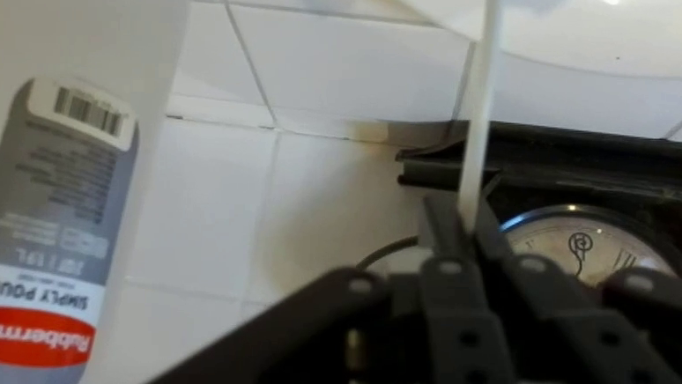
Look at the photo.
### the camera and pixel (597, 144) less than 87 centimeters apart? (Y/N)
Y

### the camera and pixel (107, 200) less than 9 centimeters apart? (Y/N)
N

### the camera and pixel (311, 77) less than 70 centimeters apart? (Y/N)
Y

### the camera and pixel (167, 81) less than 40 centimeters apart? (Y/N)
Y

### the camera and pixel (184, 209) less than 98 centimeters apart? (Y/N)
Y

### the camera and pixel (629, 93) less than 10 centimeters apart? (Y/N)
N

